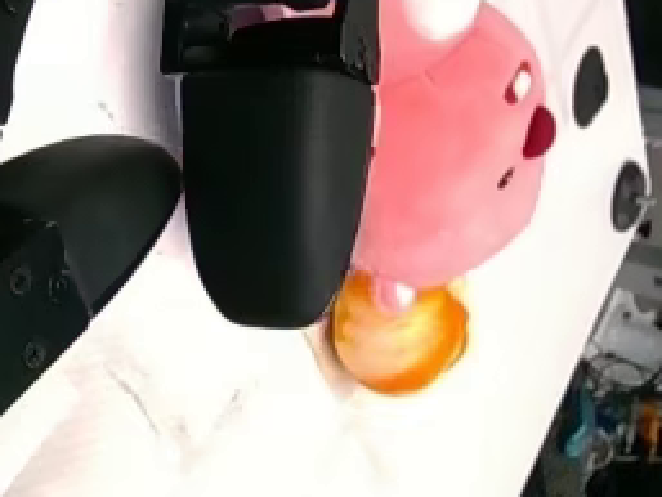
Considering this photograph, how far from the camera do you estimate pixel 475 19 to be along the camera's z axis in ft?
1.182

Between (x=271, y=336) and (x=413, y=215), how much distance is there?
0.115 meters

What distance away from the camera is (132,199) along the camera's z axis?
128 mm

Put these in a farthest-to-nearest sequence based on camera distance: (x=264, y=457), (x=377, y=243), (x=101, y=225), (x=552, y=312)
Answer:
(x=552, y=312), (x=264, y=457), (x=377, y=243), (x=101, y=225)

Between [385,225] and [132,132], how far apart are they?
98mm

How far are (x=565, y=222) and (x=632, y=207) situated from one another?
12.6cm

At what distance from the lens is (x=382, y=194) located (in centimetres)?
37.3

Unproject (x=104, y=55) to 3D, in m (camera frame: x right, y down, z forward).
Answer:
(-0.077, -0.065, 0.338)

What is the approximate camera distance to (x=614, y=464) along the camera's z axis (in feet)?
9.144

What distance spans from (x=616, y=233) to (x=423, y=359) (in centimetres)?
40.5

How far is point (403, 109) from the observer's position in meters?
0.360

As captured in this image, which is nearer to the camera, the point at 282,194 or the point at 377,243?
the point at 282,194

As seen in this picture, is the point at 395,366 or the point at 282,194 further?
the point at 395,366

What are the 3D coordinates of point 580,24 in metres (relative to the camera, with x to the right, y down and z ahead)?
(0.170, -0.153, 0.699)

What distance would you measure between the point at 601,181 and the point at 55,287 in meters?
0.724

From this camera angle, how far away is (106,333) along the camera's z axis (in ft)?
1.218

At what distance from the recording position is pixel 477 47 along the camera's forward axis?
36.7cm

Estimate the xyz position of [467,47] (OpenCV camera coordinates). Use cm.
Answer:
(4.8, -7.2, 36.3)

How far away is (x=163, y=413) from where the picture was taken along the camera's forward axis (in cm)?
41.0

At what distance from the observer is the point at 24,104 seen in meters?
0.314

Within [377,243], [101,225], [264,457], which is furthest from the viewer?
[264,457]

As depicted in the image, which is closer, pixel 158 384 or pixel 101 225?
pixel 101 225

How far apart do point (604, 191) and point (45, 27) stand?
576mm
